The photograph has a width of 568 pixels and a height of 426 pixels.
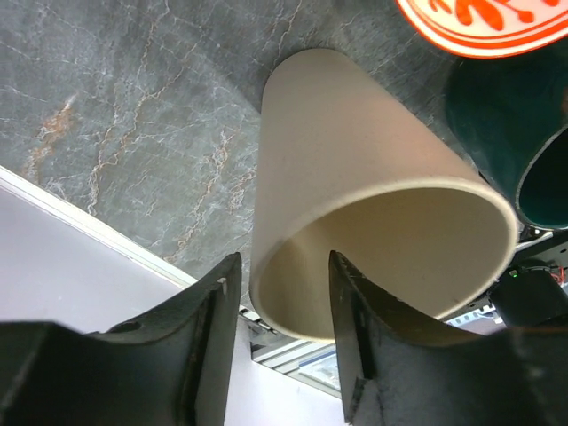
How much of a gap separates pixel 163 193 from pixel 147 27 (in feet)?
0.35

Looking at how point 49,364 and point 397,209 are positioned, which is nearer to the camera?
point 49,364

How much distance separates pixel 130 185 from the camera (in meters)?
0.23

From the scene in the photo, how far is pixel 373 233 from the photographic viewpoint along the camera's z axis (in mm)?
165

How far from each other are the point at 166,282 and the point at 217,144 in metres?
0.20

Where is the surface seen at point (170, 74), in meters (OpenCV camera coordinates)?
(-0.063, -0.075, 0.184)

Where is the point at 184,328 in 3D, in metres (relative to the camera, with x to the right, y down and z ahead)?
(-0.021, 0.023, 0.070)

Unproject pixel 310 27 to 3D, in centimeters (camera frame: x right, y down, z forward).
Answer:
(1.1, -9.6, 17.7)

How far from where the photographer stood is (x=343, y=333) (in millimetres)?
97

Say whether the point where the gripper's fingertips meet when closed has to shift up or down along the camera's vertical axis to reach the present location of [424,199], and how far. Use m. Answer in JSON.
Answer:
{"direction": "up", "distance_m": 0.025}

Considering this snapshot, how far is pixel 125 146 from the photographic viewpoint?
0.691ft

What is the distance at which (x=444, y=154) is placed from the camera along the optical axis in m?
0.10

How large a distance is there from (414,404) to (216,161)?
0.20 metres

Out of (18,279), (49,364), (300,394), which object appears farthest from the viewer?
(300,394)

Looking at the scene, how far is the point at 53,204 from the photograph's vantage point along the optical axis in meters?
0.26

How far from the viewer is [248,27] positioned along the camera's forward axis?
0.17 metres

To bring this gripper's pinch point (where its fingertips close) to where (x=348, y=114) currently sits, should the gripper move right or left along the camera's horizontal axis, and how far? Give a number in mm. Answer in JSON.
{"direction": "right", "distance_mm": 22}

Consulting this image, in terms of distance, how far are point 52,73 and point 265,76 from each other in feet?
0.36

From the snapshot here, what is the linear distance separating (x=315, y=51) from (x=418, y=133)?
9.6 cm

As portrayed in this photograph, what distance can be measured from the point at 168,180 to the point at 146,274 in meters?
0.15

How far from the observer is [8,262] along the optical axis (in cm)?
24.8

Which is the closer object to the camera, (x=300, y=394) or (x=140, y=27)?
(x=140, y=27)

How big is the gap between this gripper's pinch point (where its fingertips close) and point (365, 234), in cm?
4.4

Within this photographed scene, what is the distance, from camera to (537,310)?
1.040 ft

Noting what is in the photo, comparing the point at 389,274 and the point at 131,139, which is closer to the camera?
the point at 389,274

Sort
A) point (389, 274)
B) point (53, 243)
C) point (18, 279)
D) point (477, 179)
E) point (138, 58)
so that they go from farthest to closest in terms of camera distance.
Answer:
point (53, 243) → point (18, 279) → point (138, 58) → point (389, 274) → point (477, 179)

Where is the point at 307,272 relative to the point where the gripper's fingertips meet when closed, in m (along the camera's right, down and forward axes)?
(0.010, 0.008, 0.010)
